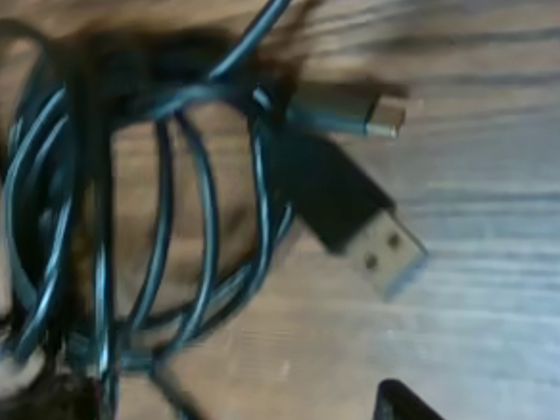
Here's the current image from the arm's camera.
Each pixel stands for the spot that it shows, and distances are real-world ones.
A straight line from pixel x=336, y=350 to pixel x=442, y=353 would be 1.3 inches long.
Of pixel x=472, y=68 and pixel x=231, y=169, the camera is closer to pixel x=472, y=68.
Comparing pixel x=386, y=236 with pixel x=169, y=231, the nearer to the camera is pixel x=386, y=236.
By my estimate, pixel x=336, y=350 is 7.8 inches from the camera.
From the viewpoint of this photo, pixel x=442, y=353 is 7.2 inches away.
The distance from the camera to pixel x=210, y=160 is 7.3 inches.
